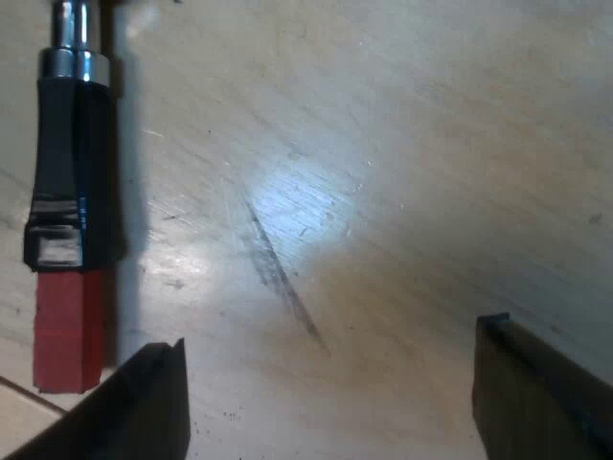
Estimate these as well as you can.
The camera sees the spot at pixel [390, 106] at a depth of 9 inches.
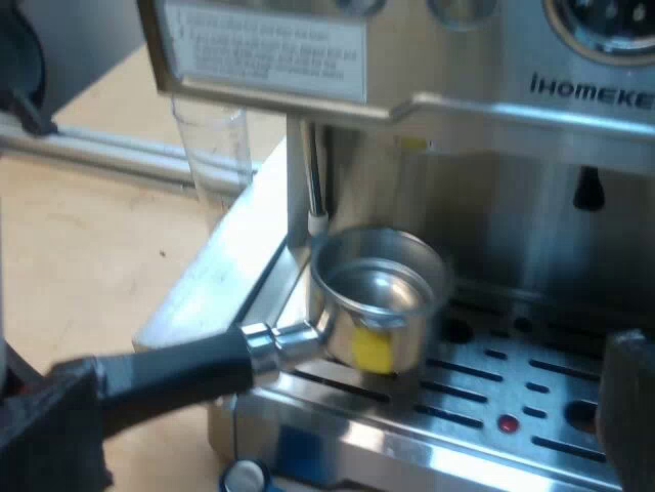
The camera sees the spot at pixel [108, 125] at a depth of 25 inches.
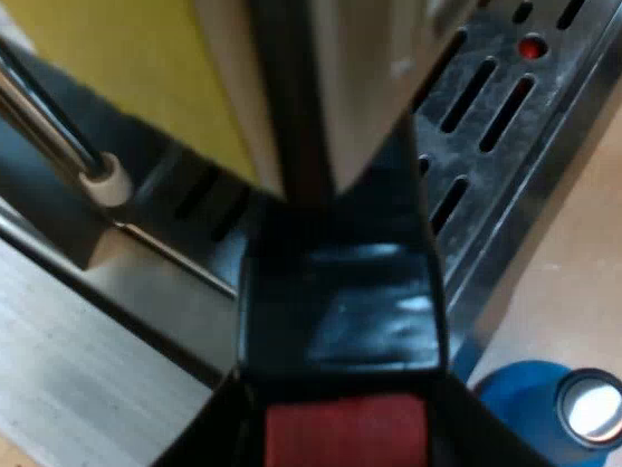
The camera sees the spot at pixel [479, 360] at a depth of 11 inches.
